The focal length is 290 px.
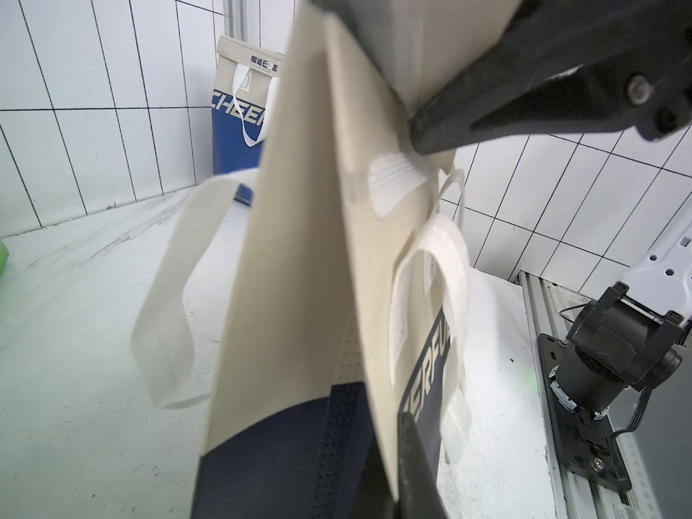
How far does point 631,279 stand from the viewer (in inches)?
10.39

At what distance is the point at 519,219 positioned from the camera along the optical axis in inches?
21.51

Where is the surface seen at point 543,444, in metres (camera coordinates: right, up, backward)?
(0.214, -0.188, -0.287)

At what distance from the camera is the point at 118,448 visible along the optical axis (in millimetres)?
250

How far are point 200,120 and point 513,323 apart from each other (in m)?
0.720

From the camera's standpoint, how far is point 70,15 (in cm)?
45.3

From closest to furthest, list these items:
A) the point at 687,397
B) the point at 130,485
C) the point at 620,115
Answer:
the point at 620,115 < the point at 130,485 < the point at 687,397

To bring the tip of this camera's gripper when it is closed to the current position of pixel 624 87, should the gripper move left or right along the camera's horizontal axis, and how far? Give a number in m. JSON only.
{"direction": "right", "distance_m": 0.064}

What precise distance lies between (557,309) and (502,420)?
292 millimetres

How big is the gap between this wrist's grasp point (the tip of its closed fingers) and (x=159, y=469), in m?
0.231

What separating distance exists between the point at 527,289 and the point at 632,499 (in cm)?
33.0

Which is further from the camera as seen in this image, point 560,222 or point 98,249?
point 560,222

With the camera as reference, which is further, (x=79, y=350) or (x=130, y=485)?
(x=79, y=350)

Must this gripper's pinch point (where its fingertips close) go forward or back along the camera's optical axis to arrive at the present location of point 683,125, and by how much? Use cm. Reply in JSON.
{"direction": "back", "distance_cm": 1.8}

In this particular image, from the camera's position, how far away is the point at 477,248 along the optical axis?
1.983ft

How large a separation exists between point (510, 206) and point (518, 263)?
120mm

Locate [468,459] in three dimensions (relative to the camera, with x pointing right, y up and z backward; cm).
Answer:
(11.9, -18.1, -26.7)

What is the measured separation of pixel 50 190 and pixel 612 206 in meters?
0.916

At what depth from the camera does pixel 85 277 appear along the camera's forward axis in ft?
1.285

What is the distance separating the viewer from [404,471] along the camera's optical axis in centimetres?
6.9

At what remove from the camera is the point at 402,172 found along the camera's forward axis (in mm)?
83

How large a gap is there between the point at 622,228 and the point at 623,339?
0.348 m

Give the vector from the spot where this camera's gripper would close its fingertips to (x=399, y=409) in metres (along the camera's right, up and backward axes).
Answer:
(0.004, 0.006, 0.003)

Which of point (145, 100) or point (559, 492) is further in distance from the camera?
point (145, 100)

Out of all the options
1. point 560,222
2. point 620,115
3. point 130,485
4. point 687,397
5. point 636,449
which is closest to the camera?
point 620,115

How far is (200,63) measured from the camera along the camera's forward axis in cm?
62.4

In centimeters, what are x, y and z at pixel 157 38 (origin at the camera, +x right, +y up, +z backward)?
(-31.3, 35.1, -54.7)
